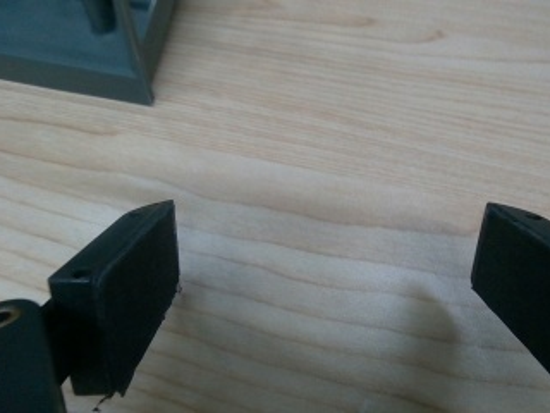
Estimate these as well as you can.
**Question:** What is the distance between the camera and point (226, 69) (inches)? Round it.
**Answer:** The camera is 6 in from point (226, 69).

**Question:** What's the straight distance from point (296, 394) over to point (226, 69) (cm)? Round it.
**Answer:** Straight line: 12 cm.

